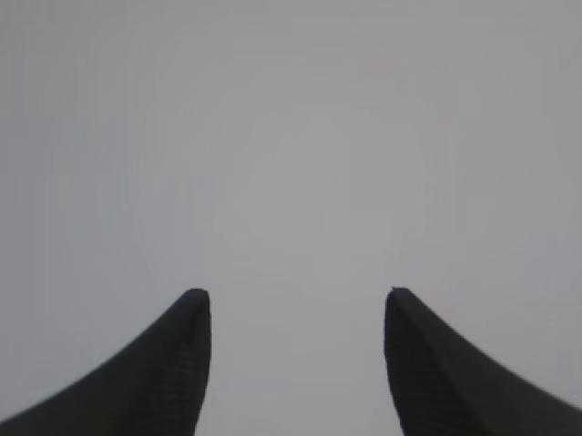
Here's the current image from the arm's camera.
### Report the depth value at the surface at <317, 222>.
about 35.8 cm

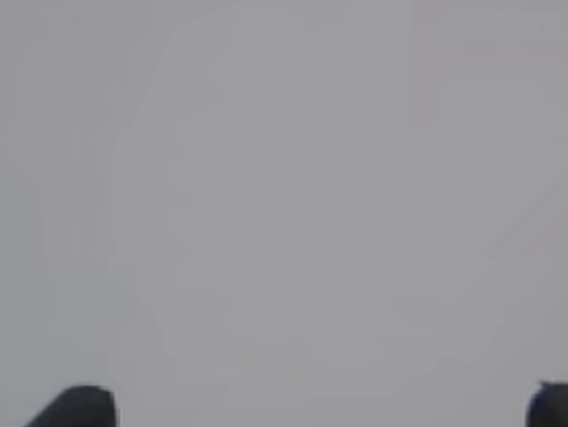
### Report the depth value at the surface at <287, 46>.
about 35.0 cm

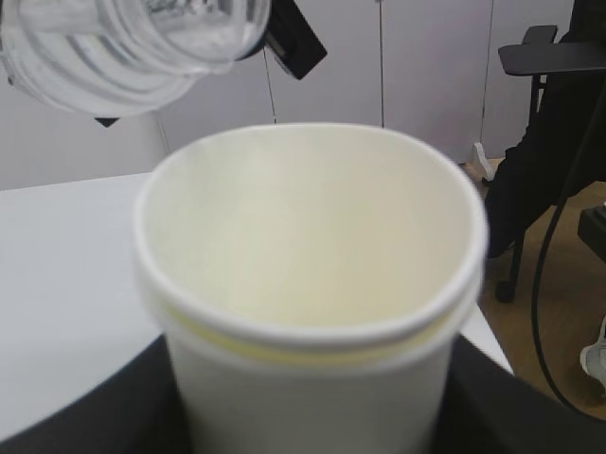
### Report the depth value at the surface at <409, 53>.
about 166.7 cm

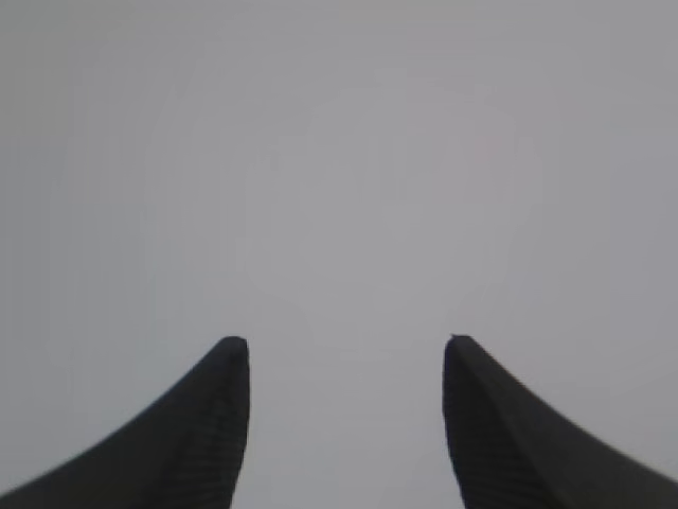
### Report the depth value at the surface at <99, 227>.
about 36.9 cm

